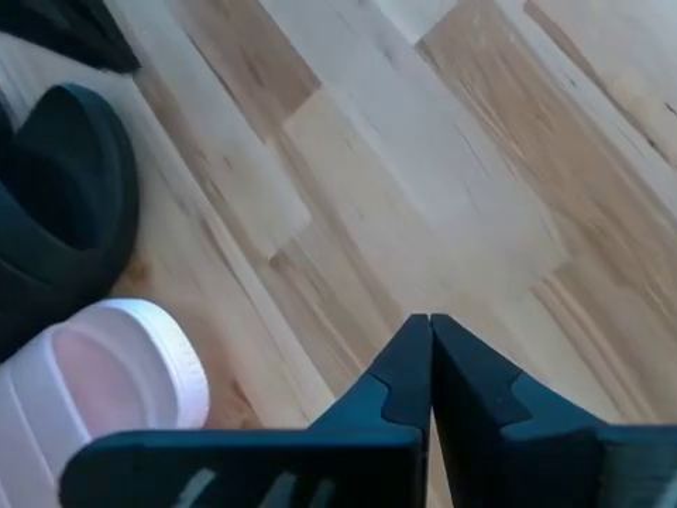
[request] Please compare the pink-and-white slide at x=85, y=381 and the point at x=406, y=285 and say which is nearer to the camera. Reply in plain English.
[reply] Checking the pink-and-white slide at x=85, y=381 against the point at x=406, y=285, the one with less depth is the point at x=406, y=285.
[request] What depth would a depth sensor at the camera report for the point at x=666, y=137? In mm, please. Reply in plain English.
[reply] Looking through the camera, the point at x=666, y=137 is about 164mm away.
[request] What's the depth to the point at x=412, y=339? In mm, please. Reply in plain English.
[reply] From the viewpoint of this photo, the point at x=412, y=339 is 88mm away.
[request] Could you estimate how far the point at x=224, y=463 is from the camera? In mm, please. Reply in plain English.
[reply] The point at x=224, y=463 sits 36mm from the camera.
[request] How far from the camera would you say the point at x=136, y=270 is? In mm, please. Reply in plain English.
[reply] Relative to the camera, the point at x=136, y=270 sits at a depth of 283mm.
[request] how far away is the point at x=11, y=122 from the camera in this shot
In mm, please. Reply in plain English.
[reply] The camera is separated from the point at x=11, y=122 by 332mm.
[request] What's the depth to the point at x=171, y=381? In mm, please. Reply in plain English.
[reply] The depth of the point at x=171, y=381 is 245mm.
